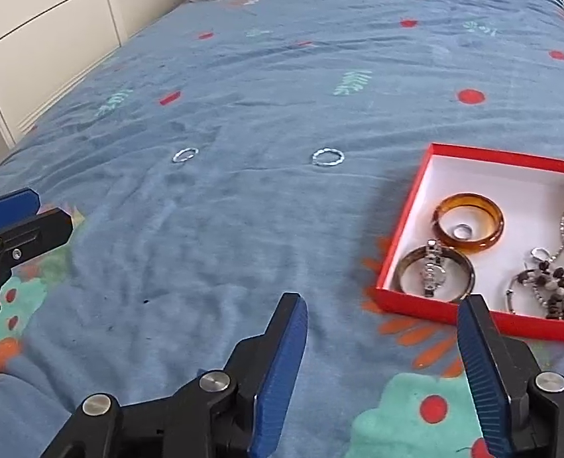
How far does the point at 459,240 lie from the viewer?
365mm

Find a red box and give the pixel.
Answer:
[503,319]

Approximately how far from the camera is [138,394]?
34.7 centimetres

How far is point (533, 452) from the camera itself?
0.192 feet

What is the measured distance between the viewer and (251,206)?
0.475 metres

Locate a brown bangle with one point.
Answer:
(434, 274)

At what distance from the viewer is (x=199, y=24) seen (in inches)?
45.04

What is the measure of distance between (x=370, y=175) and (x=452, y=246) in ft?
0.463

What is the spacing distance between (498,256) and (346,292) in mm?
150

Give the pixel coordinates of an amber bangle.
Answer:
[467, 223]

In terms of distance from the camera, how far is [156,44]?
3.541 ft

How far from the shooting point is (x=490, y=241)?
0.355 meters

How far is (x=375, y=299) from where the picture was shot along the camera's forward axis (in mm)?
342

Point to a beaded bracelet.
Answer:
(552, 291)

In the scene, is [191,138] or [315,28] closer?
[191,138]

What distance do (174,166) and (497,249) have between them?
1.442ft

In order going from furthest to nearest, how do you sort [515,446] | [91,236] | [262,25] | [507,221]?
1. [262,25]
2. [91,236]
3. [507,221]
4. [515,446]

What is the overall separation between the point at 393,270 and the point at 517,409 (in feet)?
0.996

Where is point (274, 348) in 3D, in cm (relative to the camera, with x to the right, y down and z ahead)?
(-0.3, 2.8, 9.5)

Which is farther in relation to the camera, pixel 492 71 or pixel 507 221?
pixel 492 71

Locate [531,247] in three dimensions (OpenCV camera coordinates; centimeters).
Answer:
(24.0, 2.2, 34.4)
